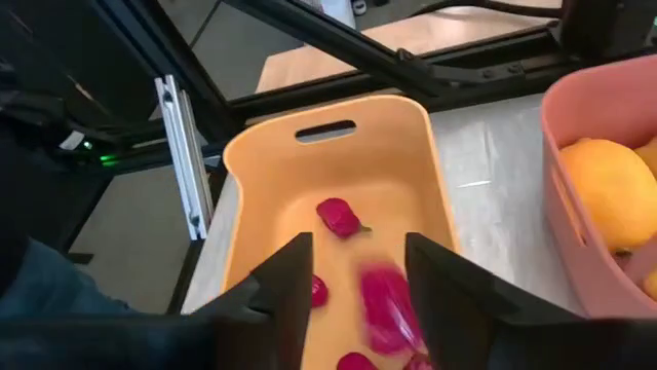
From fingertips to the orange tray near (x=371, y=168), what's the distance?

156 millimetres

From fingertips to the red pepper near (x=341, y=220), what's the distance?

138 millimetres

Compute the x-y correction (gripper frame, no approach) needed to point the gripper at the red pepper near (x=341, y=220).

2 millimetres left; 55 millimetres down

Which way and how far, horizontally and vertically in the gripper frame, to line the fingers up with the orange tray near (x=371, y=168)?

22 millimetres right; 22 millimetres down

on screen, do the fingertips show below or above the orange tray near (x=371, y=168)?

below

